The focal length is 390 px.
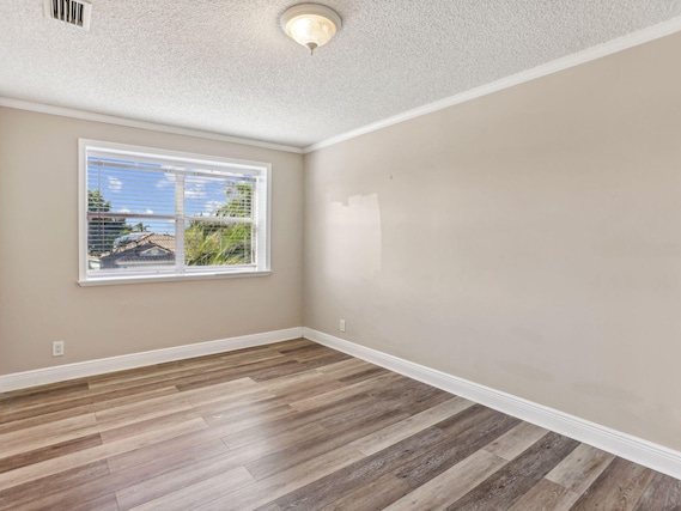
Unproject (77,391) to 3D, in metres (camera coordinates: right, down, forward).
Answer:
(-2.15, 1.12, 3.13)

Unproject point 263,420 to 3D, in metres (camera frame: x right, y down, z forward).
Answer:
(-0.54, 1.15, 2.70)

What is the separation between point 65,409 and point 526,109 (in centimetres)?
394

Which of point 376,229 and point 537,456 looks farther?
point 376,229

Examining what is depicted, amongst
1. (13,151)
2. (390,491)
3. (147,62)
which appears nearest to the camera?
(390,491)

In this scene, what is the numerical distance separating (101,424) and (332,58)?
2.87 meters

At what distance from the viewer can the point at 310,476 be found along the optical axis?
2.07m

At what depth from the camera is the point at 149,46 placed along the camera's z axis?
2.27 meters

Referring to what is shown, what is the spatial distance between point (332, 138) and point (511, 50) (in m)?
2.27

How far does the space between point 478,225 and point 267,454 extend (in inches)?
85.7

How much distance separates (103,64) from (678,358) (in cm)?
382

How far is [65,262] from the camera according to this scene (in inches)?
133

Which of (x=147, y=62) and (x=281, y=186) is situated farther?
(x=281, y=186)

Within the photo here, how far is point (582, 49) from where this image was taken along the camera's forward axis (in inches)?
93.0

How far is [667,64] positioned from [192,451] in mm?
3445

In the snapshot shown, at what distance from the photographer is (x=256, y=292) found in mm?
4529

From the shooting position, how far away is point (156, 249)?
396 cm

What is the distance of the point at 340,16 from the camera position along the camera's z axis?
1.99 meters

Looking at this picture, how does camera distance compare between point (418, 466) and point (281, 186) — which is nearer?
point (418, 466)

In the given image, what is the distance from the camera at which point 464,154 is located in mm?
3081

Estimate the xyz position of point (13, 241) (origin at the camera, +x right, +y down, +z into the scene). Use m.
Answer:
(-2.69, -0.12, 3.14)

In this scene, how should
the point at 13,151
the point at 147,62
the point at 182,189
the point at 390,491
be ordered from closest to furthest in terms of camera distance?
the point at 390,491
the point at 147,62
the point at 13,151
the point at 182,189

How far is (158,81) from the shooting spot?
2.77 m
